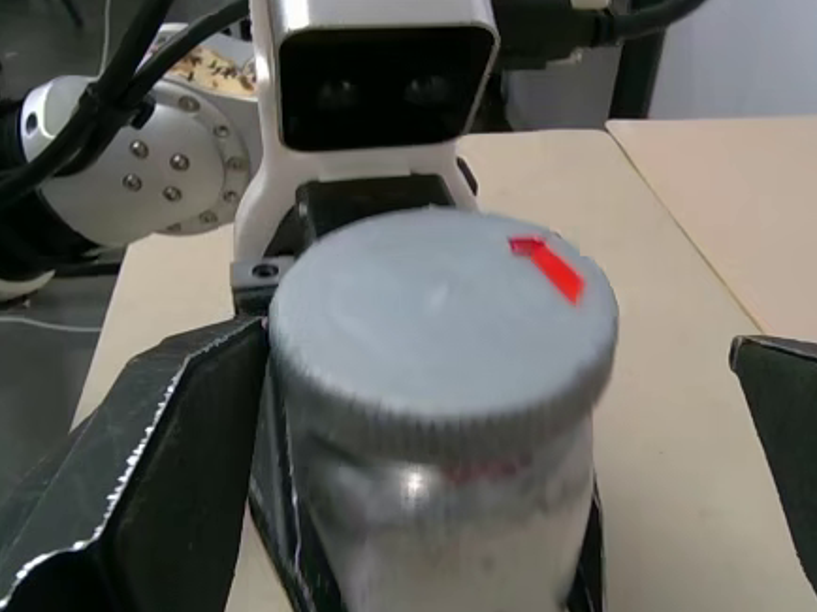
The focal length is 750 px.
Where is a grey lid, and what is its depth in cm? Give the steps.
Position in the image: (428, 343)
Edges: (272, 335), (616, 335)
Apparent size = 616 − 272 = 344 px
Physical size ≈ 4.3 cm
Distance = focal length × physical size ÷ apparent size = 750 × 4.3 ÷ 344 = 9.4 cm
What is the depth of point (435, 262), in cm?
10.1
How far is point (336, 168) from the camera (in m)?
0.162
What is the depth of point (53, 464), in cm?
6.3
